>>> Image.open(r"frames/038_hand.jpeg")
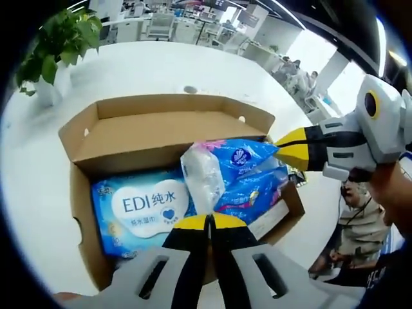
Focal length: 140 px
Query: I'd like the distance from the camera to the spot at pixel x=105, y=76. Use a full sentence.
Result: Looking through the camera, the spot at pixel x=105, y=76 is about 28.9 cm away.
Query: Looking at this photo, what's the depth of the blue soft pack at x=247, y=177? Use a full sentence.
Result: The range from the camera to the blue soft pack at x=247, y=177 is 13.2 cm.
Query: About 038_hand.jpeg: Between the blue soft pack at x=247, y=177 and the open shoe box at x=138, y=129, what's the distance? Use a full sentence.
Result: The distance from the blue soft pack at x=247, y=177 to the open shoe box at x=138, y=129 is 16.4 cm.
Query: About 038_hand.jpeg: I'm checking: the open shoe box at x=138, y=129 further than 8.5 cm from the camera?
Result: yep
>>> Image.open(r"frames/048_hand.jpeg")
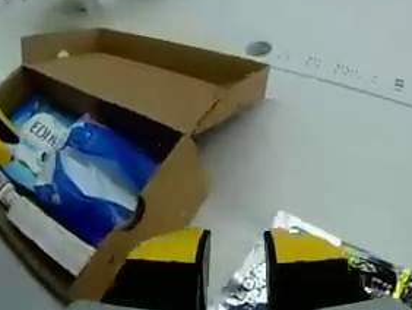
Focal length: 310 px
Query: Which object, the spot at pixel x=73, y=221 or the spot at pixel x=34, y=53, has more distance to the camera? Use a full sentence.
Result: Between the spot at pixel x=73, y=221 and the spot at pixel x=34, y=53, the one lying at greater depth is the spot at pixel x=34, y=53.
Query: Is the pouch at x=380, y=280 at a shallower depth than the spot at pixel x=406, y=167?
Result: yep
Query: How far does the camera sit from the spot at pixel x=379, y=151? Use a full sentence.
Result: The spot at pixel x=379, y=151 lies at roughly 29.3 cm from the camera.
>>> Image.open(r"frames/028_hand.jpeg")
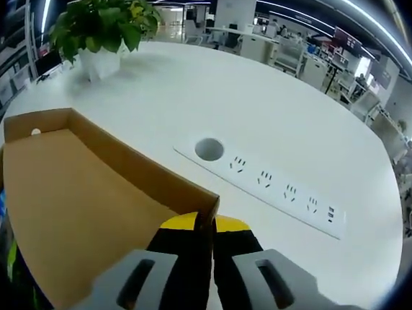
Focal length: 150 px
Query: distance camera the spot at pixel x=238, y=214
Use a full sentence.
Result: The camera is separated from the spot at pixel x=238, y=214 by 15.8 cm.
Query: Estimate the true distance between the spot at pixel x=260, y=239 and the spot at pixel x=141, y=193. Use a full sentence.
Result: From the spot at pixel x=260, y=239 to the spot at pixel x=141, y=193 it is 14.0 cm.
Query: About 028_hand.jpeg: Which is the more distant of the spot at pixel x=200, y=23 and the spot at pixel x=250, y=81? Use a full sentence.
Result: Of the spot at pixel x=200, y=23 and the spot at pixel x=250, y=81, the more remote from the camera is the spot at pixel x=200, y=23.
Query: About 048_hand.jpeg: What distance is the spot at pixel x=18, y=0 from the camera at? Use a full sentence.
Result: From the lens, the spot at pixel x=18, y=0 is about 89.7 cm away.
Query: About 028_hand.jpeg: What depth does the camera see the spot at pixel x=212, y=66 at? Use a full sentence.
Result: The spot at pixel x=212, y=66 lies at roughly 44.7 cm from the camera.
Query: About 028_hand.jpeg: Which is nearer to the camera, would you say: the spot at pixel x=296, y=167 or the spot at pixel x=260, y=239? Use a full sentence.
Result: Of the spot at pixel x=296, y=167 and the spot at pixel x=260, y=239, nearest the camera position is the spot at pixel x=260, y=239.
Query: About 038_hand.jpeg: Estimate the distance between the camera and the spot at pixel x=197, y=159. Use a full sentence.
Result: From where the picture was taken, the spot at pixel x=197, y=159 is about 12.1 cm away.
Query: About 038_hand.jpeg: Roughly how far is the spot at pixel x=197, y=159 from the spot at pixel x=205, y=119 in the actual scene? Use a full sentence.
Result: The estimated distance from the spot at pixel x=205, y=119 to the spot at pixel x=197, y=159 is 14.8 cm.
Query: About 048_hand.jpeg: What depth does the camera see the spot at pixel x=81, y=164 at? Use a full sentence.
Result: Relative to the camera, the spot at pixel x=81, y=164 sits at a depth of 25.7 cm.
